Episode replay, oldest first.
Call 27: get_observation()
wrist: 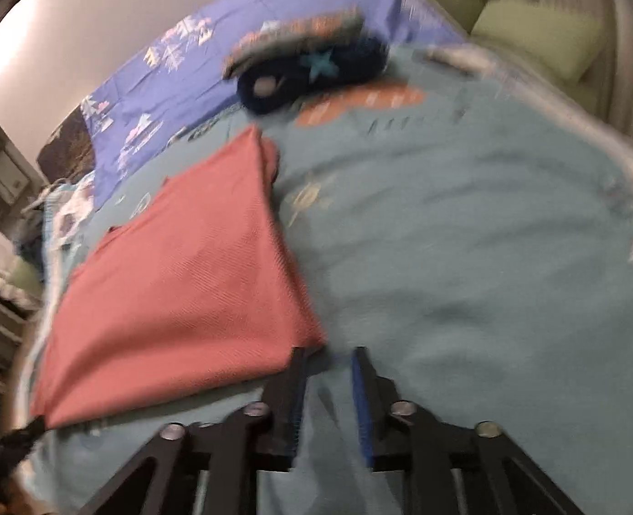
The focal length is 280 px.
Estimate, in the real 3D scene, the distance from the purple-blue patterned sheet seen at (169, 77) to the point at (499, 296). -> About 48.6in.
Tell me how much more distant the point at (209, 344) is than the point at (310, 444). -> Around 1.7in deeper.
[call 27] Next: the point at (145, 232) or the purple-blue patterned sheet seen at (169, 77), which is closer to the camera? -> It's the point at (145, 232).
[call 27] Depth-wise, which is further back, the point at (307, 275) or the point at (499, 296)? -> the point at (307, 275)
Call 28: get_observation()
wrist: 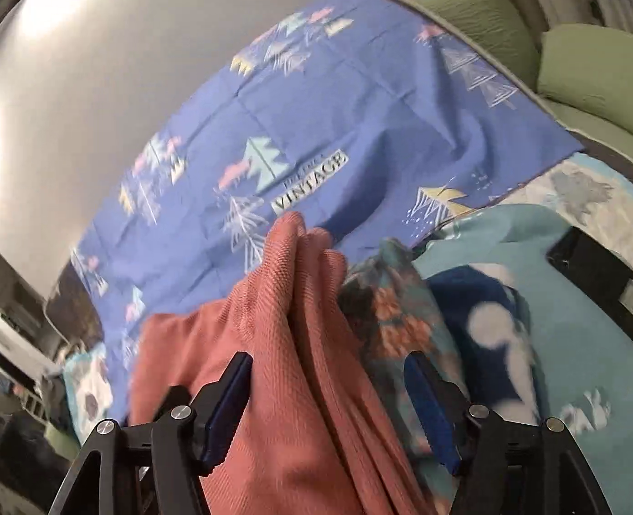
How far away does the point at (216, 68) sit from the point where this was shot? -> Approximately 28.6in.
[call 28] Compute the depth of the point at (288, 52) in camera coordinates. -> That's 24.3in.
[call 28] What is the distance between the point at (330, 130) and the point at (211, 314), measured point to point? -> Close to 18.7in.
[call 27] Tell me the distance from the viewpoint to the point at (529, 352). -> The point at (529, 352) sits about 3.7in away.
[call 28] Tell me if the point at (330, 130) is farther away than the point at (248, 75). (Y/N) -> N.
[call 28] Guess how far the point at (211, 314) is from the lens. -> Roughly 7.3in.
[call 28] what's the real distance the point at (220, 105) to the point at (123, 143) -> 17.8in or so.
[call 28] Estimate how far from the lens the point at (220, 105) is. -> Depth: 26.7in.
